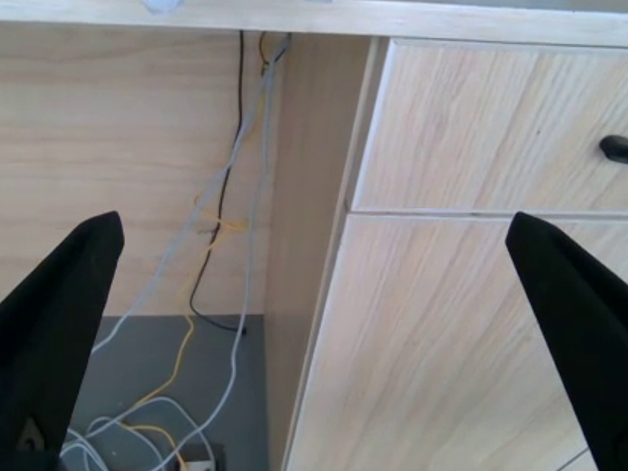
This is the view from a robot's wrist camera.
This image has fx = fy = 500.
Q: Depth reading at the surface at (341, 448)?
A) 27.3 cm B) 17.4 cm C) 66.9 cm D) 42.7 cm
A: C
Q: At what distance from the camera does the surface at (338, 218) appear?
A) 19.3 cm B) 37.0 cm
A: B
Q: Would you say the surface at (362, 298) is behind the surface at (44, 41), depth-wise, from the camera's view?
A) No B) Yes
A: A
Q: Given the surface at (396, 69) and the surface at (3, 31), return the one closer to the camera.
A) the surface at (396, 69) B) the surface at (3, 31)
A: A
Q: What is the Euclidean distance between the surface at (396, 69) and the surface at (338, 218)?
A) 12.0 cm B) 5.9 cm C) 24.8 cm D) 50.9 cm
A: A
